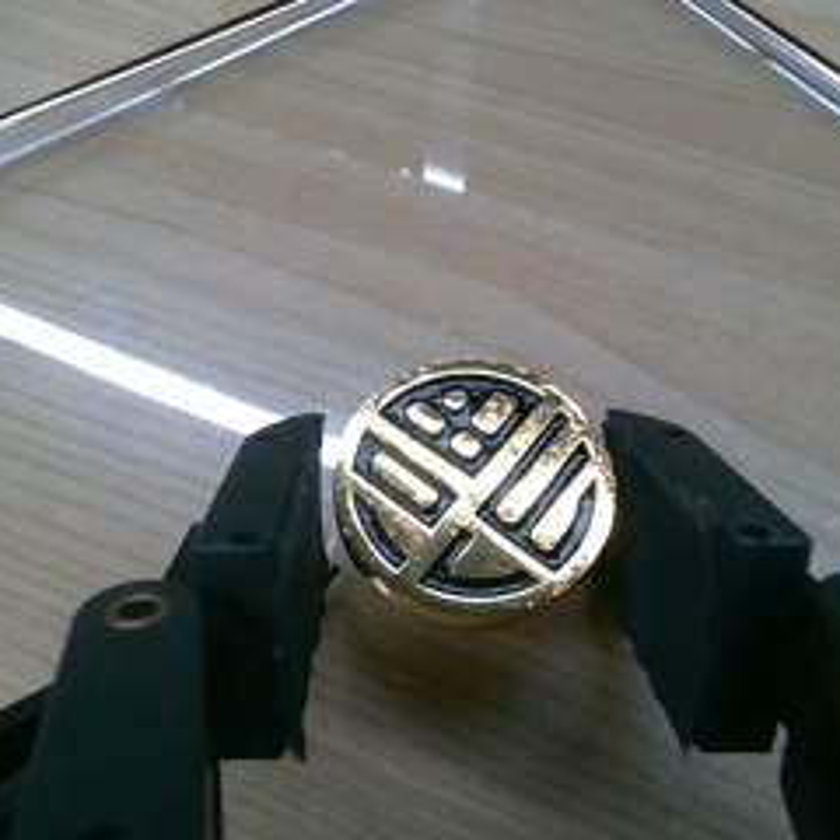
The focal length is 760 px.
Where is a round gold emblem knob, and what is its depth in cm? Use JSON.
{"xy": [474, 491], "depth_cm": 8.6}
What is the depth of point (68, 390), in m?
0.132
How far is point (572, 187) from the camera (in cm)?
15.1
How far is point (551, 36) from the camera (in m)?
0.174
